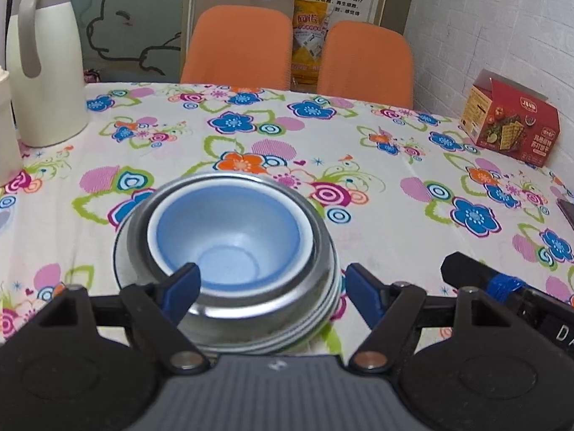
**For a two-finger grasp, how wide is the translucent blue bowl? In m, please.**
roughly 0.114 m

**What is the depth value of the translucent blue bowl? In m, please.**
0.256 m.

**Estimate the true distance between the translucent blue bowl @ (248, 238) and the red cracker box @ (507, 118). In m, please.**
roughly 0.617 m

